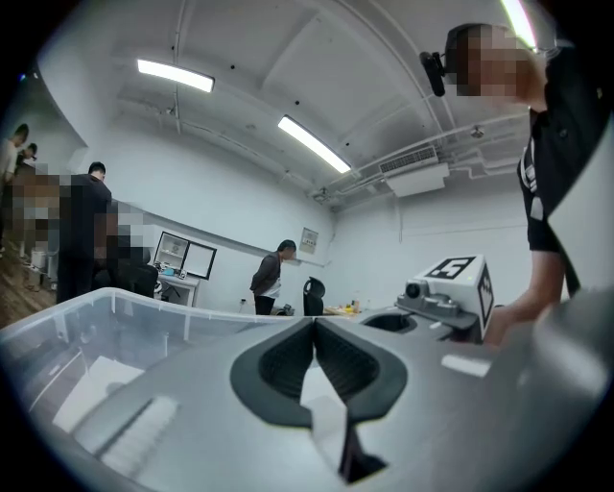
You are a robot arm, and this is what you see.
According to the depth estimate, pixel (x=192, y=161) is 6 ft from the camera.
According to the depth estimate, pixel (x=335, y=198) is 11 ft from the camera.
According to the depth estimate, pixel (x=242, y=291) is 8 ft from the camera.
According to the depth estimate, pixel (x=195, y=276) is 5 ft from the camera.
